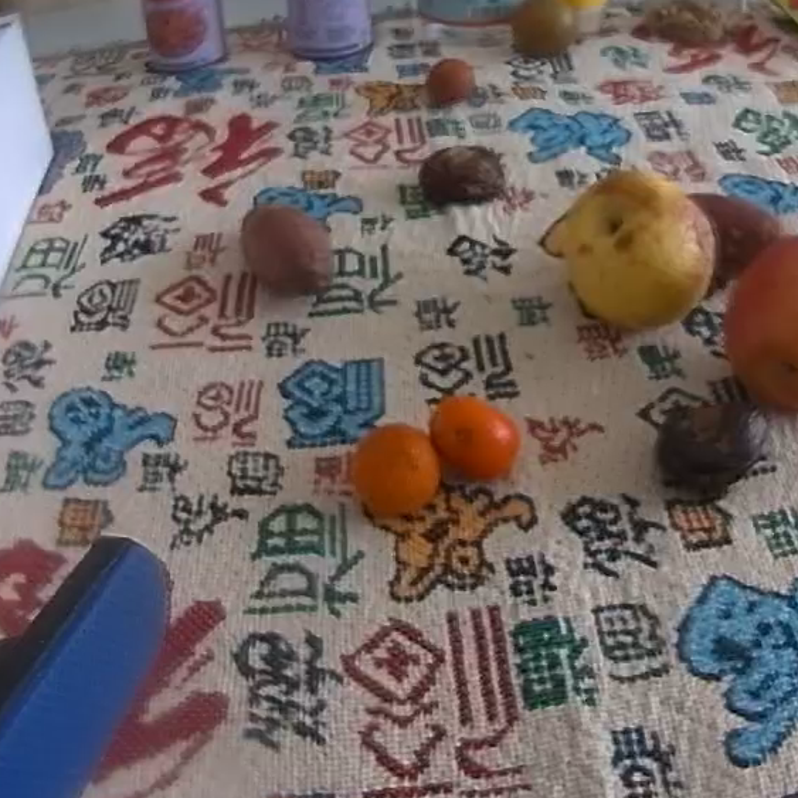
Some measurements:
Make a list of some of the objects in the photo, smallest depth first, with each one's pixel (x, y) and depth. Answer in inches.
small orange tangerine: [396, 468], 11.5 in
small orange tangerine: [472, 437], 11.9 in
yellow pear: [637, 250], 13.8 in
brown potato: [287, 250], 15.0 in
brown potato: [742, 228], 15.3 in

